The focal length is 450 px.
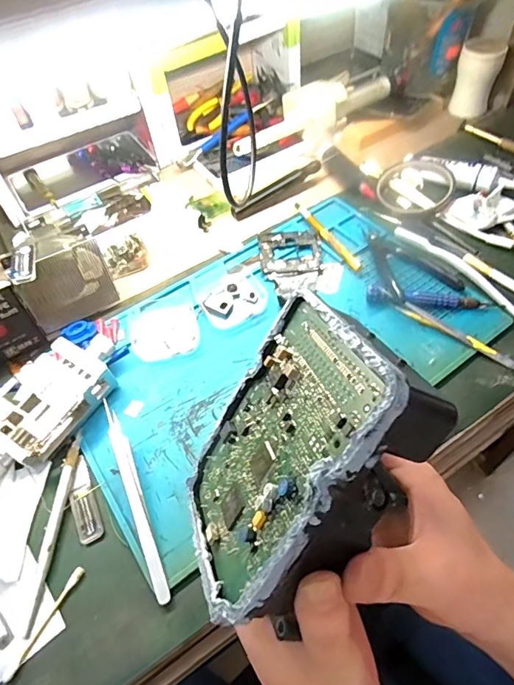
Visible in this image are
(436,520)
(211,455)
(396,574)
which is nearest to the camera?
(396,574)

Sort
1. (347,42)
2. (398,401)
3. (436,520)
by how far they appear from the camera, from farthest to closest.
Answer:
(347,42) > (436,520) > (398,401)

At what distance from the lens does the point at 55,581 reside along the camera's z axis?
31.2 cm

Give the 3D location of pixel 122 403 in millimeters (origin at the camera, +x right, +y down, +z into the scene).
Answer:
(-118, 53, 391)

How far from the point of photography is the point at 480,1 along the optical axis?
0.570 metres

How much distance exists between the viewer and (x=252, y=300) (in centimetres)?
44.7

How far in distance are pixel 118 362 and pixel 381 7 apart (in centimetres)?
66.9

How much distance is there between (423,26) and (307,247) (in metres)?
0.350

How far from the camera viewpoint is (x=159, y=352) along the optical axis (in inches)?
16.51

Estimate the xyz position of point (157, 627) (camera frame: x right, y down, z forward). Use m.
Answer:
(-0.065, 0.186, 0.291)

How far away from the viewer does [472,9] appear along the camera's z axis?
0.573 metres

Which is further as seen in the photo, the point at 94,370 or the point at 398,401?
the point at 94,370

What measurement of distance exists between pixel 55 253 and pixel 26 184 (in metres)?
0.291

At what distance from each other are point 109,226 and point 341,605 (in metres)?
0.489

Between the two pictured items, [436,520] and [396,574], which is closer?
[396,574]

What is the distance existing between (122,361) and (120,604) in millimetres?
199

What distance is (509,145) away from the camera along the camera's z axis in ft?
1.857

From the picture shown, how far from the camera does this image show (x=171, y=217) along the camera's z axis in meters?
0.545

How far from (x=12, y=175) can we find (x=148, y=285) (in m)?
0.283

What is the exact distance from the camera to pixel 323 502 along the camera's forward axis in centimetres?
16.8

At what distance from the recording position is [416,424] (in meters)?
0.172

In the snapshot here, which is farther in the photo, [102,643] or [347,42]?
[347,42]

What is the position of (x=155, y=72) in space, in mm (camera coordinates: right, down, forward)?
(-120, -318, 530)
